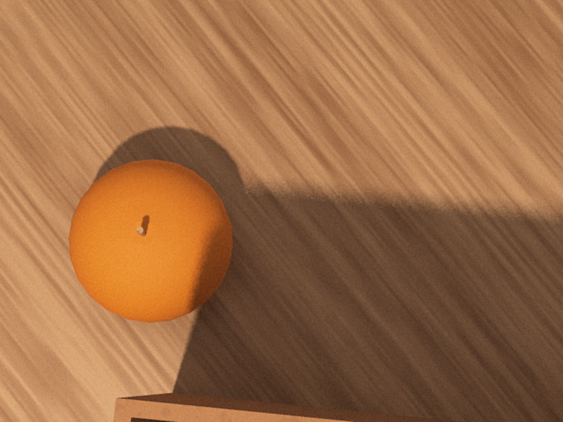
How much distance separates the camera from the spot at x=198, y=211 in millimeters? Return JSON. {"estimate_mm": 503}
Taking depth into account, what's the distance between the spot at x=509, y=142 and the spot at x=122, y=9 in millimeters? Return JSON. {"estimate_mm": 165}
From the camera, how far is the spot at x=114, y=342 in millimeters? Return JSON. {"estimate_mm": 547}
Depth of the spot at x=509, y=142 from the viewer in millimeters? Return JSON. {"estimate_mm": 555}
How far does the camera sit from the spot at x=134, y=283 in millimeters? Return JSON. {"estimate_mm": 498}
What is the distance between the camera and the spot at x=393, y=299 in millimeters? Return JSON. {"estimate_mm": 548}
